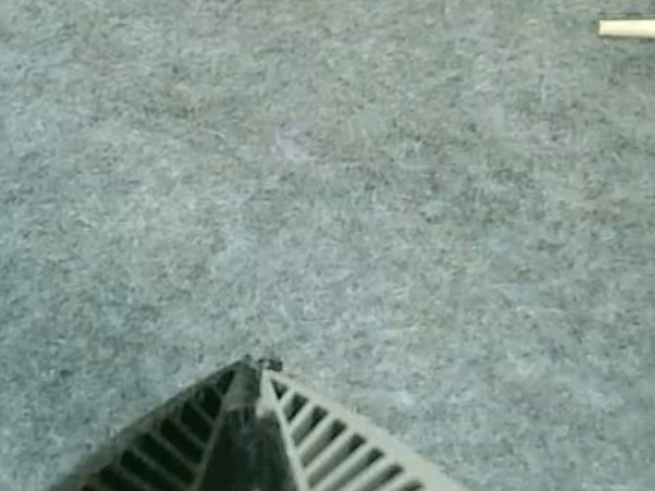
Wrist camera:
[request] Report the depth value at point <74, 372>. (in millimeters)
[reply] 210 mm
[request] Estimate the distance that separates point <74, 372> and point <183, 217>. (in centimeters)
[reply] 5.1 cm
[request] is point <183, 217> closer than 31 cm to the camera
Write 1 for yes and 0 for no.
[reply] 1
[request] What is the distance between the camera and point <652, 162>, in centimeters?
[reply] 23.4 cm
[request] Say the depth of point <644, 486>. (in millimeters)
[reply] 192 mm
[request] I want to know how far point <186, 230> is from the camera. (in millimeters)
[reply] 228 mm
